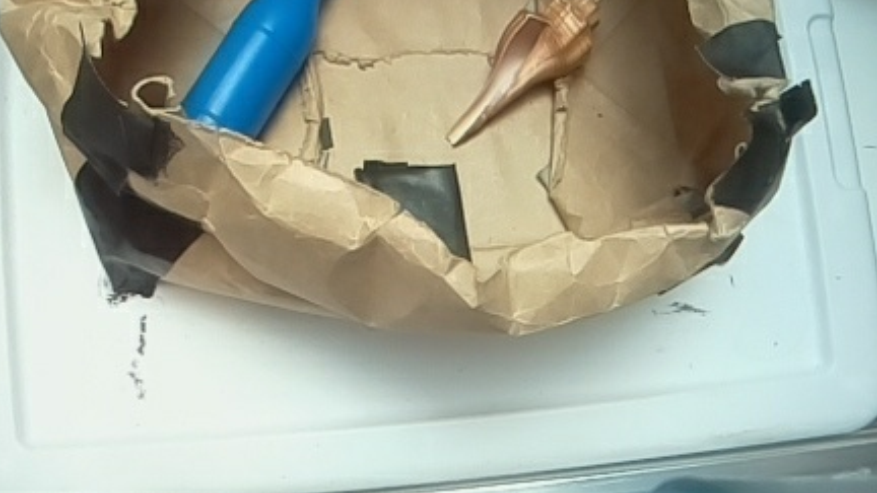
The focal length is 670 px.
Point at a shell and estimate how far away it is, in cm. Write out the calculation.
Position in the image: (528, 57)
Opposite edges: (503, 32), (539, 86)
Size in the image = sqrt((539 - 503)^2 + (86 - 32)^2) = 65 px
Physical size: about 2.8 cm
Distance = focal length * physical size / size in the image = 670 * 2.8 / 65 = 28.9 cm
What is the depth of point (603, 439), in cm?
28.5
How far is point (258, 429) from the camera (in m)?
0.288
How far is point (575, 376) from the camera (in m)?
0.287
